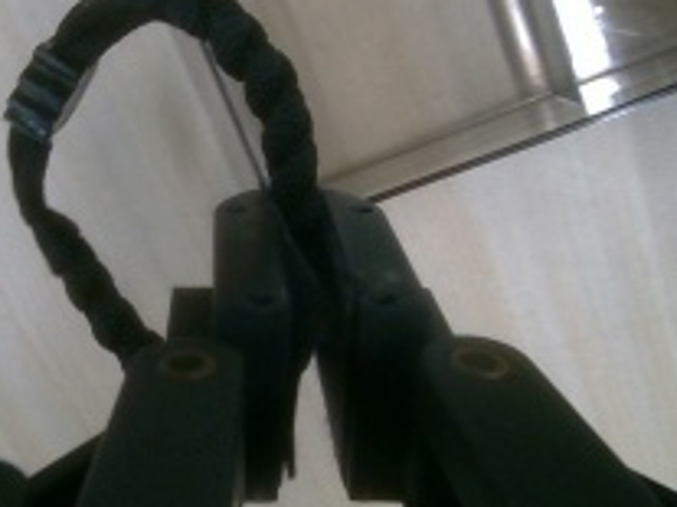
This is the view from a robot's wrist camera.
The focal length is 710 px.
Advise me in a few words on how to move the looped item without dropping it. Keep a firm grip and move slowly.
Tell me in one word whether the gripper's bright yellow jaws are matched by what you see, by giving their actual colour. Black
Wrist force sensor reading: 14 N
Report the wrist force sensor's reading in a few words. It reads 14 N.
Could you work out the distance between the small metal clasp @ x=47, y=93 and the spot at x=125, y=158? (in centimeters) I get 8.0 cm.
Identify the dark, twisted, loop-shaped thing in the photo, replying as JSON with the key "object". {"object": "twisted cord"}
